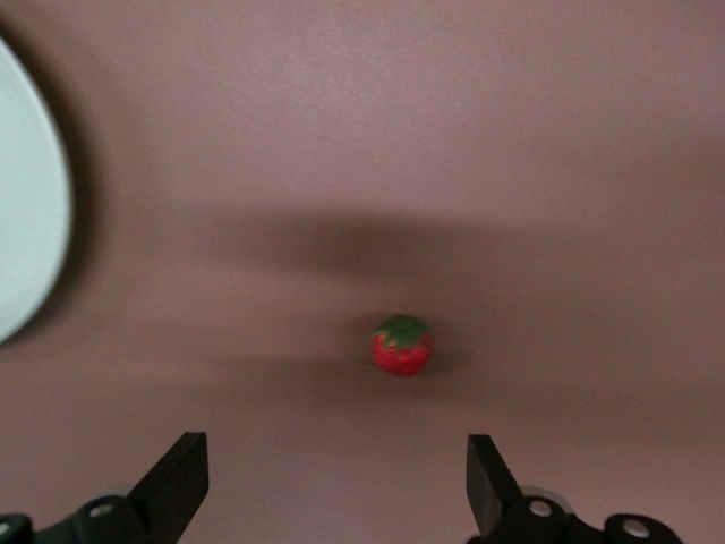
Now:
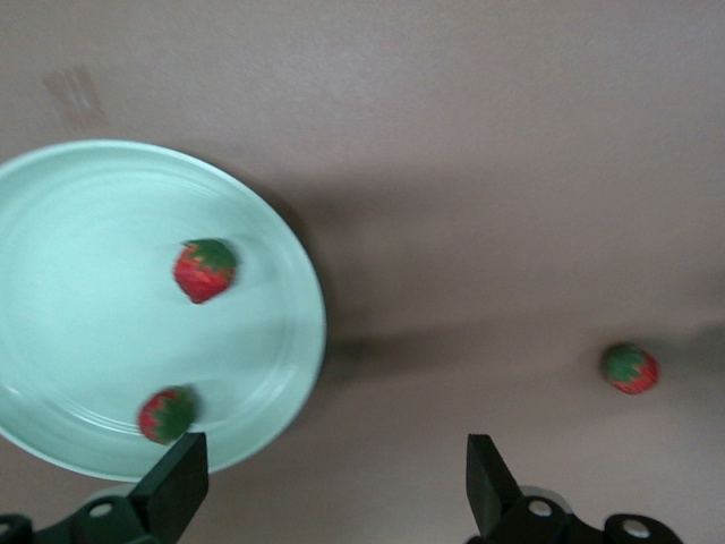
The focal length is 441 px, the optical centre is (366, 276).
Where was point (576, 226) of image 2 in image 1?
[420, 217]
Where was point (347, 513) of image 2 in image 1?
[101, 479]
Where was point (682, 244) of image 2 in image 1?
[547, 277]
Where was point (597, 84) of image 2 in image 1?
[470, 55]
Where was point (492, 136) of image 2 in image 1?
[334, 82]
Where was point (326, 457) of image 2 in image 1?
[87, 404]
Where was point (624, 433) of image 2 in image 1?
[444, 484]
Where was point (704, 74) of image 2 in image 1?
[600, 80]
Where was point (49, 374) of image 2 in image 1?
out of view
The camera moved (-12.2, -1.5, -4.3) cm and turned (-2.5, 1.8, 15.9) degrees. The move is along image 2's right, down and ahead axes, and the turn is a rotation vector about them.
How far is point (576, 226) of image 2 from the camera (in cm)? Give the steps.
Same point in image 1: (420, 217)
Lens distortion: small
Corrected for the turn = (420, 217) rotated by (2.5, -1.8, -15.9) degrees = (386, 187)
Disparity in x = 386 - 576 = -190 px
Pixels from centre = 386 - 366 = 20 px
Depth = (focal length * move right - pixels from centre * move ahead) / disparity = (441 * (-12.2) - 20 * (-4.3)) / (-190) = (-5380.2 - (-86)) / (-190) = -5294.2 / (-190) = 27.9 cm
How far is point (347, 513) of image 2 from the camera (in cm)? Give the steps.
Same point in image 1: (101, 479)
Lens distortion: small
Corrected for the turn = (101, 479) rotated by (2.5, -1.8, -15.9) degrees = (152, 525)
Disparity in x = 152 - 347 = -195 px
Pixels from centre = 152 - 366 = -214 px
Depth = (focal length * move right - pixels from centre * move ahead) / disparity = (441 * (-12.2) - (-214) * (-4.3)) / (-195) = (-5380.2 - 920.2) / (-195) = -6300.4 / (-195) = 32.3 cm
